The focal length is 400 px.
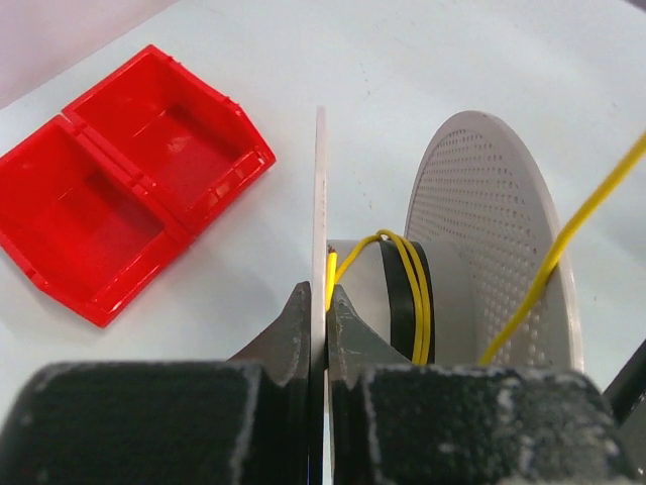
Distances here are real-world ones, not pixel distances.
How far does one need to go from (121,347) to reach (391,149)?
0.358 meters

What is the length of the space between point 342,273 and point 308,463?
92mm

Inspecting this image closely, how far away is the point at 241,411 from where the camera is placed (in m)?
0.033

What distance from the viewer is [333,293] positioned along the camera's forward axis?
0.437 feet

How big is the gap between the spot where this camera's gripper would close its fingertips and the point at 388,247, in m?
0.042

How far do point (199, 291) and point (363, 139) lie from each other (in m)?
0.253

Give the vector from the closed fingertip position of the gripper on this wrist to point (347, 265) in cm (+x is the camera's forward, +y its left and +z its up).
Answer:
(1.7, -1.1, 0.9)

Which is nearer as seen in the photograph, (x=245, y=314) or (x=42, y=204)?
(x=245, y=314)

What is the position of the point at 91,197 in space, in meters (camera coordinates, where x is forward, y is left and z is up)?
(0.446, 0.268, 0.055)

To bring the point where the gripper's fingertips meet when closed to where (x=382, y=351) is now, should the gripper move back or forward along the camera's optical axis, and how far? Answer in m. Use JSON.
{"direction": "back", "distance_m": 0.063}

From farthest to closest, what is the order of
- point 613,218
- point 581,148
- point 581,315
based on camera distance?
point 581,148 → point 613,218 → point 581,315

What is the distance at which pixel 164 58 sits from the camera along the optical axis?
418mm

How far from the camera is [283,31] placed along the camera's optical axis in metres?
0.531

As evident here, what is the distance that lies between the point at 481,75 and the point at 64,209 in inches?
20.72

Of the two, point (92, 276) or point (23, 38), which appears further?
point (23, 38)

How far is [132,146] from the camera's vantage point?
466mm

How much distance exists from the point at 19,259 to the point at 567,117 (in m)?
0.597

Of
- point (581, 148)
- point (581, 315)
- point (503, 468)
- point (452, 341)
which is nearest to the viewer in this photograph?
point (503, 468)

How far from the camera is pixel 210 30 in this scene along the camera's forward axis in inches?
21.08

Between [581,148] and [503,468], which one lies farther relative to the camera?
[581,148]

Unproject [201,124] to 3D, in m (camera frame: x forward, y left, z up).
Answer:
(0.473, 0.151, 0.145)

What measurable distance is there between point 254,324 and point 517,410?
376mm

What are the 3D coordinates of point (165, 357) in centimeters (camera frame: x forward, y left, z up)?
(38.3, 15.8, -10.9)

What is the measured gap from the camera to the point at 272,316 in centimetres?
39.5

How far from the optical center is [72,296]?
348 mm

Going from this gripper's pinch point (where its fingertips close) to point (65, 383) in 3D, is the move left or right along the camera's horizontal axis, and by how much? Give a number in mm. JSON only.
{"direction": "left", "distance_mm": 21}

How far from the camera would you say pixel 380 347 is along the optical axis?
0.088 metres
